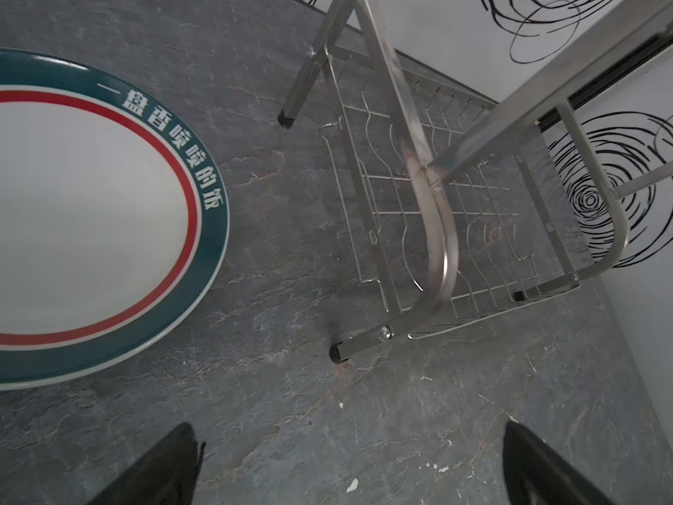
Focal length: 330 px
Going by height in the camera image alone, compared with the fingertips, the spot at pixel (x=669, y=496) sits lower.
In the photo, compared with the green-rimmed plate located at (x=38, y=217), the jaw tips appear lower.
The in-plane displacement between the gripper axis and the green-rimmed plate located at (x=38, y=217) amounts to 8in to the left and 1in up.
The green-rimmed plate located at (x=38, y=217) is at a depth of 8in.
